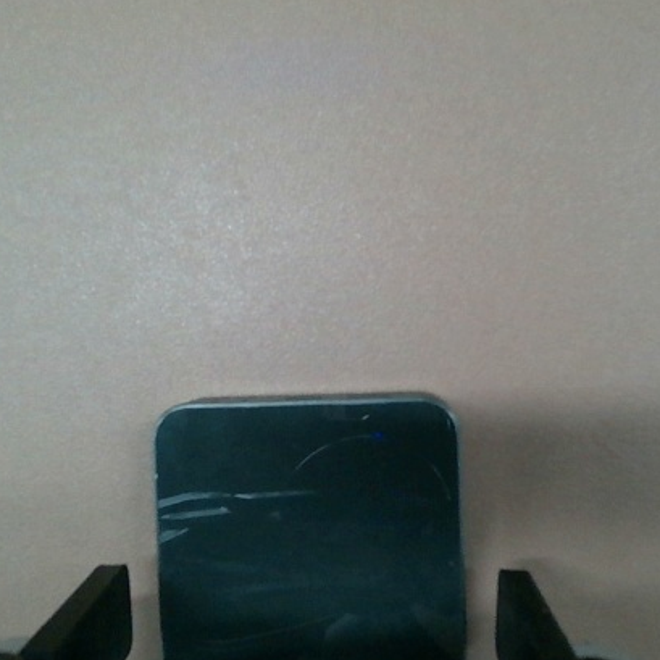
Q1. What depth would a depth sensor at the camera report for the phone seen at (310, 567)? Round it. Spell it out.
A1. fourteen centimetres

